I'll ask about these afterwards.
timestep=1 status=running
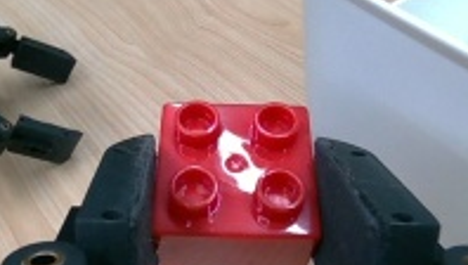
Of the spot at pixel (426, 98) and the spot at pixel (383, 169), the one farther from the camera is the spot at pixel (426, 98).
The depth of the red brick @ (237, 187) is 10.5 cm.
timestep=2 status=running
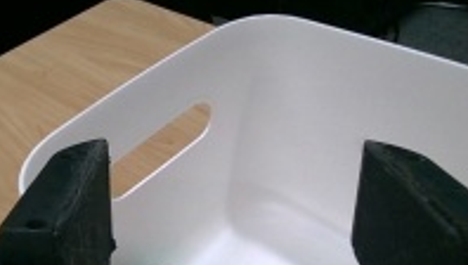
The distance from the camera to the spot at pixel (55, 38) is 60.3 cm.
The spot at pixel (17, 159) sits 44.1 cm from the camera.
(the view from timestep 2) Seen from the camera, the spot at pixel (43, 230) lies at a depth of 6.8 cm.
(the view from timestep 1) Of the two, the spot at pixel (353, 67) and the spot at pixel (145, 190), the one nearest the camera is the spot at pixel (145, 190).
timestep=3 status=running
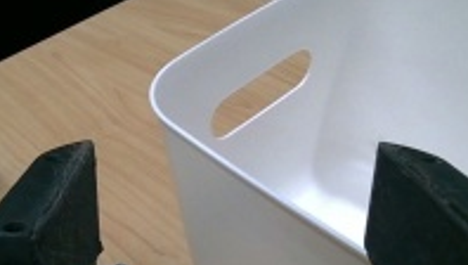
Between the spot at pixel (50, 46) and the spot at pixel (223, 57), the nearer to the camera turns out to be the spot at pixel (223, 57).
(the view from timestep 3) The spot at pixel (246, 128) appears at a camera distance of 29.8 cm.
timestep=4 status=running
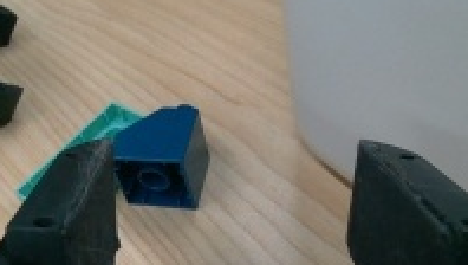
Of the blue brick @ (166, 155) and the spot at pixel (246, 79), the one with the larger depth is the spot at pixel (246, 79).
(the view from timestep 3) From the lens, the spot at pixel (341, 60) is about 33.3 cm away.
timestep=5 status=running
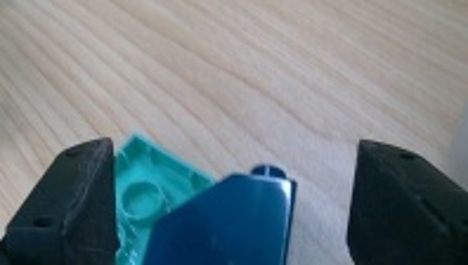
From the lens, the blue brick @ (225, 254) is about 11.3 cm away.
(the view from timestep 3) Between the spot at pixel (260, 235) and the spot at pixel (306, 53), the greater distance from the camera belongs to the spot at pixel (306, 53).
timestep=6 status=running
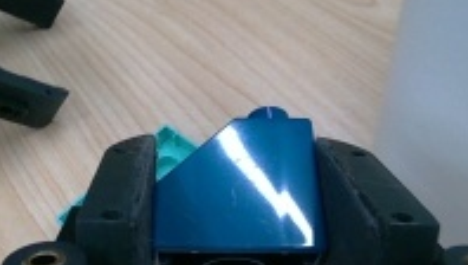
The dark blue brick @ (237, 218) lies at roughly 9.7 cm from the camera.
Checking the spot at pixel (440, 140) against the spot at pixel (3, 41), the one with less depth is the spot at pixel (440, 140).
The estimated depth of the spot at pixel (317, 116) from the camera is 24.6 cm.
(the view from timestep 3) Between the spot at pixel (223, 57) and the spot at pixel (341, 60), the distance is 10.2 cm.
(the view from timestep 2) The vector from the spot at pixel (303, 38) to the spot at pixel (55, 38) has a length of 40.4 cm.
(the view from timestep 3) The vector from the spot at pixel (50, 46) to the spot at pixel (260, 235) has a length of 45.9 cm.
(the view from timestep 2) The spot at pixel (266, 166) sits 35.4 cm from the camera.
